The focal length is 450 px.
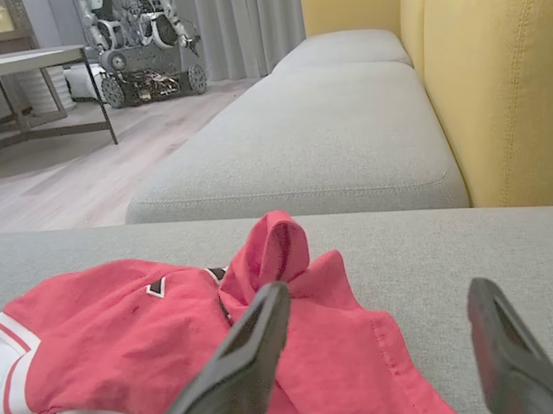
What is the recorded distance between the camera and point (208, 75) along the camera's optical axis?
13.224ft

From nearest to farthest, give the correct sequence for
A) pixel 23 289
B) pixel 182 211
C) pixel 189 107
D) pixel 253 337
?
pixel 253 337
pixel 23 289
pixel 182 211
pixel 189 107

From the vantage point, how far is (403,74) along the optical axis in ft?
4.375

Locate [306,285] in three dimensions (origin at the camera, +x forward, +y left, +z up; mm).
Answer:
(288, -19, -50)

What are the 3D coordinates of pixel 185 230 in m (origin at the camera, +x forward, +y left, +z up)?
(0.544, 0.102, -0.028)

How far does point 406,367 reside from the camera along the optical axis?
24.6cm

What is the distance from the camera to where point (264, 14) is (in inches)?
147.35

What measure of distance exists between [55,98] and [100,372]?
3438mm

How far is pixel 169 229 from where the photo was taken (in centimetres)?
55.1

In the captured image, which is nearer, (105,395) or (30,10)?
(105,395)

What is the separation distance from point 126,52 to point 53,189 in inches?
68.78

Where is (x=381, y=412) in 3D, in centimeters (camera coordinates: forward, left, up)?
(21.4, -5.2, -10.6)

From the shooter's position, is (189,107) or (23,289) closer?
(23,289)

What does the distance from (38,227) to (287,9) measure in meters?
2.736

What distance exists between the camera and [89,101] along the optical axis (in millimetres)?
3766

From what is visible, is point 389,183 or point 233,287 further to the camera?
point 389,183

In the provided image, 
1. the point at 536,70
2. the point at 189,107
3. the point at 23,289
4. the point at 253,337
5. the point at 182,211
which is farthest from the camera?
the point at 189,107

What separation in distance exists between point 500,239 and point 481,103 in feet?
0.991

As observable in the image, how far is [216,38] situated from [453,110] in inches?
131.66

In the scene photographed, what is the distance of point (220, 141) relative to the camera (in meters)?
0.895

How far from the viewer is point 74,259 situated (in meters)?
0.510

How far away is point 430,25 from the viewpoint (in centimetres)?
126.5

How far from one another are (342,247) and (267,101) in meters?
0.787
